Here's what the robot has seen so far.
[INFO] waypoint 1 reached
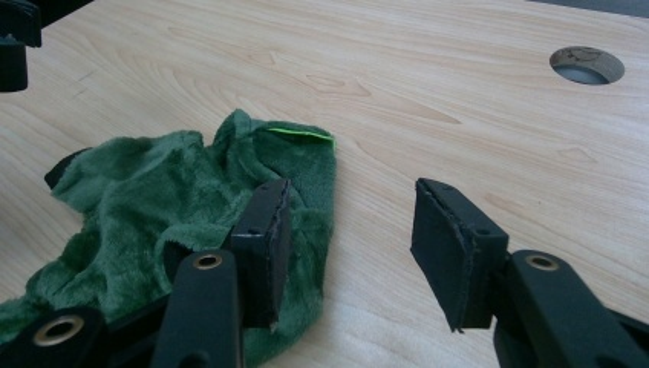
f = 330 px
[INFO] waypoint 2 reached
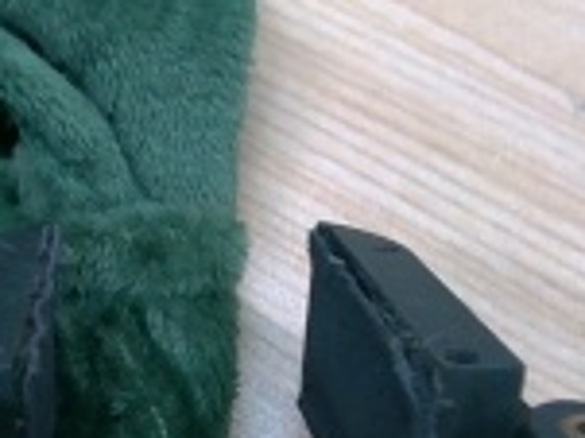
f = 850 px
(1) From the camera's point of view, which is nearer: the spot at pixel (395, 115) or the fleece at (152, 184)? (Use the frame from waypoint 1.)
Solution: the fleece at (152, 184)
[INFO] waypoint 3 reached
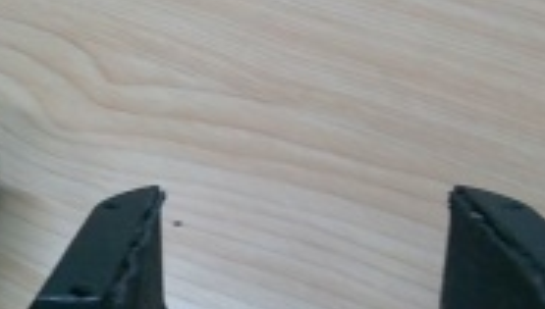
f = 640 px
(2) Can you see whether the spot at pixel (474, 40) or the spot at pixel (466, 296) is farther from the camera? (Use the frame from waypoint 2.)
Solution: the spot at pixel (474, 40)
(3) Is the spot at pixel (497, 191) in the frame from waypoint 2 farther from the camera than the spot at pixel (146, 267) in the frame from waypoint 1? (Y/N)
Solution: N
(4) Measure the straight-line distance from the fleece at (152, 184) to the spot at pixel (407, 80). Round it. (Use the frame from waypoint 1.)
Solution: 20 centimetres
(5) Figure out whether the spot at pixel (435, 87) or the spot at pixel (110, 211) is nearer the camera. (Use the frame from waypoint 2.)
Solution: the spot at pixel (110, 211)
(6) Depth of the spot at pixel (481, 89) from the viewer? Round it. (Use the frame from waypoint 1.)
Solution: 25 centimetres
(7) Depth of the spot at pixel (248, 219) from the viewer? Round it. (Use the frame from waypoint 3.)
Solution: 18 centimetres
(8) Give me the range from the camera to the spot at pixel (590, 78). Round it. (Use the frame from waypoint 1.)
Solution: 25 centimetres
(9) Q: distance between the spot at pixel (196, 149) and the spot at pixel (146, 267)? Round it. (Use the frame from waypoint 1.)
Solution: 8 centimetres
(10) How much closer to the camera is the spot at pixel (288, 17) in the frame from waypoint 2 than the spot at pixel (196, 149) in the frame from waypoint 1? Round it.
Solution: 6 centimetres
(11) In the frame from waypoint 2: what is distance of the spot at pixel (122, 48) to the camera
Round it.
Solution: 12 centimetres
